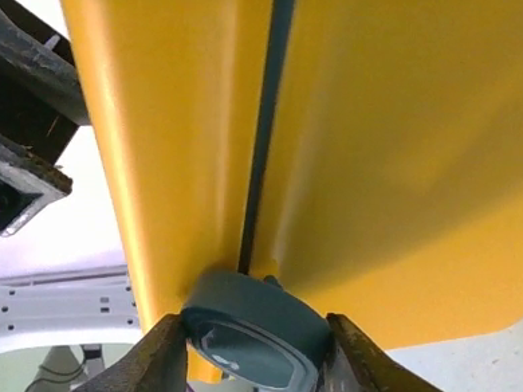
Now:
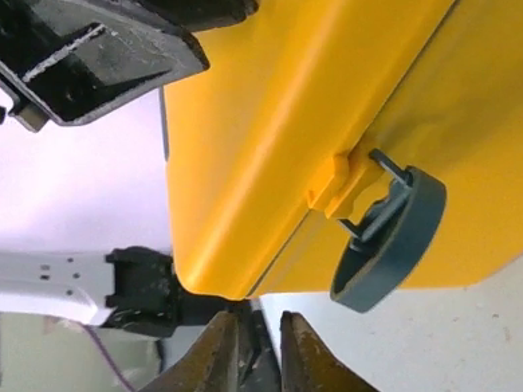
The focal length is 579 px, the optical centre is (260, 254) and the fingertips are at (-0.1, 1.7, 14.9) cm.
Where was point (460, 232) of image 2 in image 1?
[474, 286]
